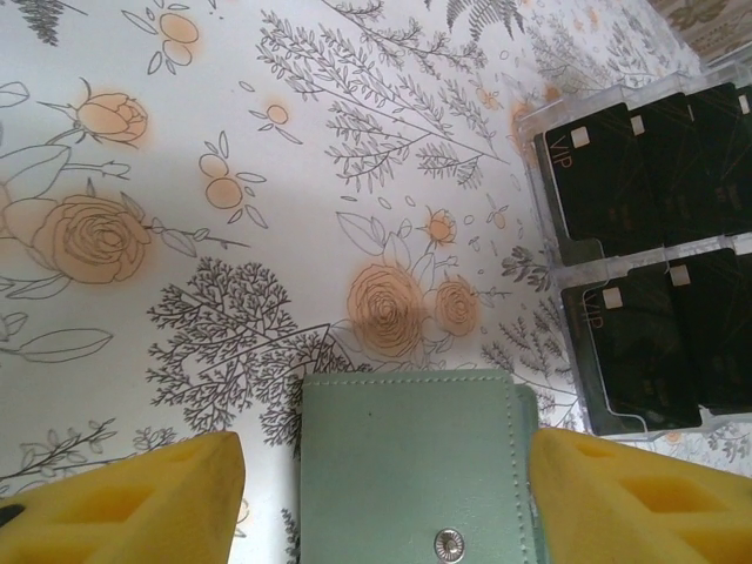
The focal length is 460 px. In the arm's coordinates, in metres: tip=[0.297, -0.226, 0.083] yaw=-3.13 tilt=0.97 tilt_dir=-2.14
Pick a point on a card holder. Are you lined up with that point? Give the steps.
Card holder: at (411, 470)
Going straight down, the gripper lands at: (252, 443)
Gap right in the image ≈ 0.037 m
Gap up in the image ≈ -0.007 m
Image right, in the arm's axes = (cos(yaw), sin(yaw)) = (cos(-3.13), sin(-3.13)) = (-1.000, -0.012)
Image up, in the arm's axes = (-sin(yaw), cos(yaw)) = (0.012, -1.000)
Move = gap right × image right + gap up × image up = 0.037 × (-1.000, -0.012) + (-0.007) × (0.012, -1.000) = (-0.037, 0.007) m
Goal = tip + move = (0.297, -0.226) + (-0.037, 0.007) = (0.260, -0.219) m
Distance to move = √((-0.037)² + 0.007²) = 0.038 m
Lined up (within 0.02 m)? 0.038 ≥ 0.02, so no
